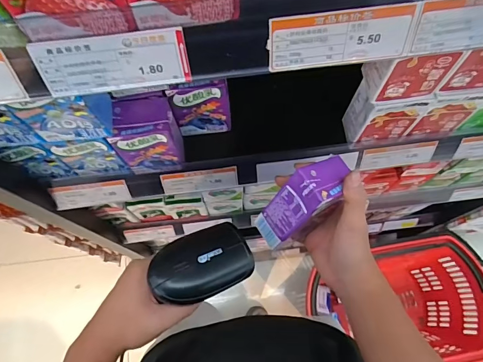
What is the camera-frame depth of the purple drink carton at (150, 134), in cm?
43.0
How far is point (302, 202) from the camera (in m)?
0.378
